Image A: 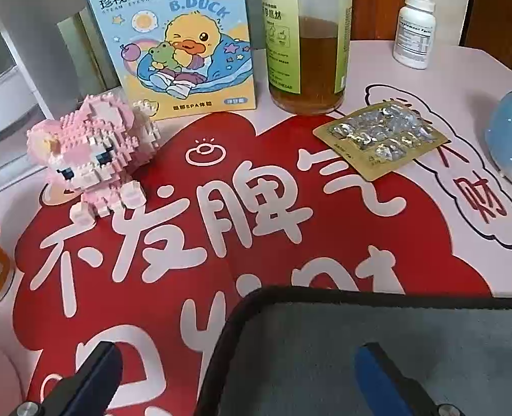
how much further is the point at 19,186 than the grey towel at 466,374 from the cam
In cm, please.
13.4 cm
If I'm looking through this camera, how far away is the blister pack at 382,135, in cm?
25.2 cm
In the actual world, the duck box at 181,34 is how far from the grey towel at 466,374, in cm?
30.9 cm
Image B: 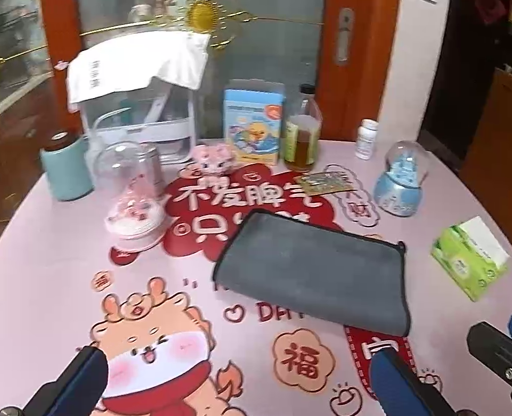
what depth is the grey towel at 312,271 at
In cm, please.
47.0 cm
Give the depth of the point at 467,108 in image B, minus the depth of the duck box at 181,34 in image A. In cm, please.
217.3 cm
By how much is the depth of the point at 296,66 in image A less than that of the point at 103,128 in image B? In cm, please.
37.1 cm
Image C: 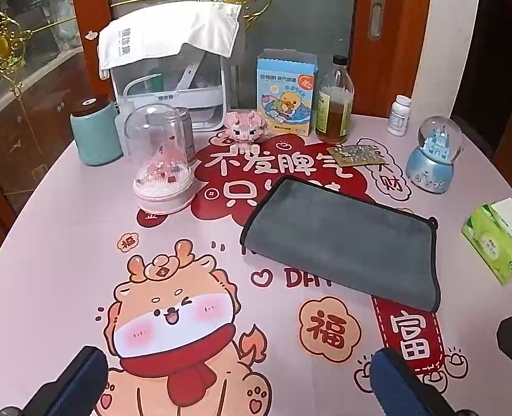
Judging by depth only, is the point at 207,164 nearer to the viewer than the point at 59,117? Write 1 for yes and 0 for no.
1
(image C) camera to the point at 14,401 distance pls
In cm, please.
25.4 cm
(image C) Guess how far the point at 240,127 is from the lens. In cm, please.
60.6 cm
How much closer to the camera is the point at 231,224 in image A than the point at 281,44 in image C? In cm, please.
53.1 cm
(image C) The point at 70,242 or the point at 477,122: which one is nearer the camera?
The point at 70,242
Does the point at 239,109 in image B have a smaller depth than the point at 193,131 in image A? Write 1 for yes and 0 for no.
0
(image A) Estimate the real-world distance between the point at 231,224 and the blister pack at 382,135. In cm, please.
15.3 cm
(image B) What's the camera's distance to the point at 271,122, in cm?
66.2 cm
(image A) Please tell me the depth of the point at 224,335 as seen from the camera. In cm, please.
13.9 cm
